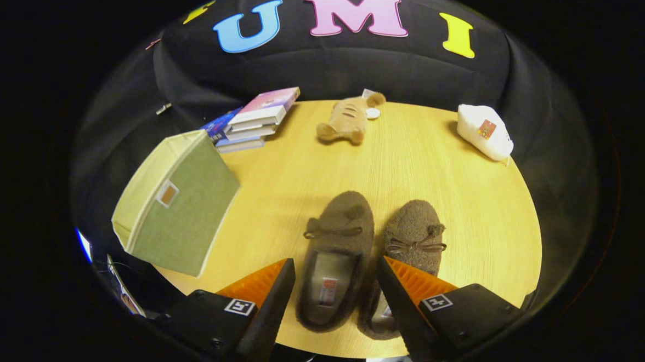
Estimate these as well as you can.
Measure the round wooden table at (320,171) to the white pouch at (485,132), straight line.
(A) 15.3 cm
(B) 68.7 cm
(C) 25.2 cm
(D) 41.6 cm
(D) 41.6 cm

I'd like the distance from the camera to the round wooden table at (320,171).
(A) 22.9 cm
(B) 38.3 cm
(B) 38.3 cm

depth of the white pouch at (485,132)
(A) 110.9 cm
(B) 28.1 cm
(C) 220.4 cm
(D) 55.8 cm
(B) 28.1 cm

